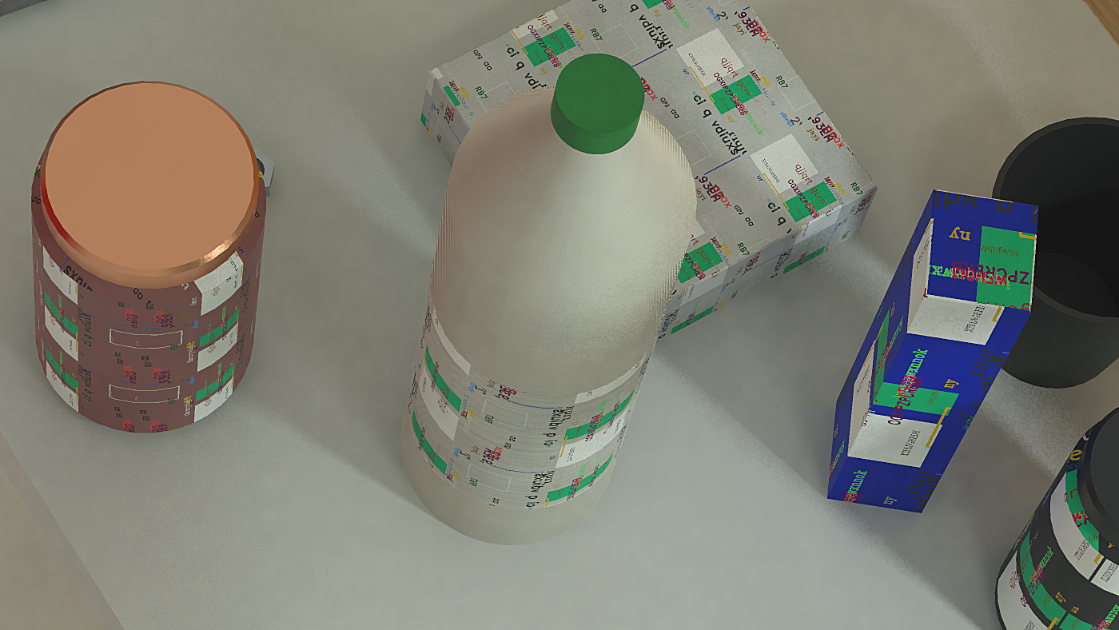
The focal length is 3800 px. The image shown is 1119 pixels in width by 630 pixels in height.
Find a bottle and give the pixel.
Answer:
[544, 304]

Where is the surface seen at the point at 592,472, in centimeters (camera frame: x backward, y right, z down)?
(-148.8, 1.3, 6.2)

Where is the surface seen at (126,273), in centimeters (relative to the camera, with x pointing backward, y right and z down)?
(-140.0, -15.9, -1.5)

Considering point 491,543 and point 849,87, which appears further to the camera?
point 849,87

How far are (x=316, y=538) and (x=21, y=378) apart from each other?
0.450 feet

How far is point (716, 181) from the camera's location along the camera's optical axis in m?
1.559

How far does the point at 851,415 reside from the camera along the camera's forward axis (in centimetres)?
152.1

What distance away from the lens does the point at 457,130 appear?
1570 millimetres

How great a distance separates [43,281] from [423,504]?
0.188 m

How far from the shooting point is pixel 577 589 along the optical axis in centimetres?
152.9

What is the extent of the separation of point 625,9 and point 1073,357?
0.775 ft

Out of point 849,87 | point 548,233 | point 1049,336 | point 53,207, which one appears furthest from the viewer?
point 849,87

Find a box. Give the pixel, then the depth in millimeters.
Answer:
[933,349], 1415 millimeters

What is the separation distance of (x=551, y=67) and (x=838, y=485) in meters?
0.209

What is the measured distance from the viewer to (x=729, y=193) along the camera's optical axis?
1.558 meters

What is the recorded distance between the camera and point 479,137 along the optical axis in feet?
4.371

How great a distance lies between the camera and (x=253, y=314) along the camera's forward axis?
4.934 ft

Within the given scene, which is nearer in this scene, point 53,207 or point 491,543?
point 53,207

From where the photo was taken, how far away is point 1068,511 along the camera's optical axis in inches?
56.20
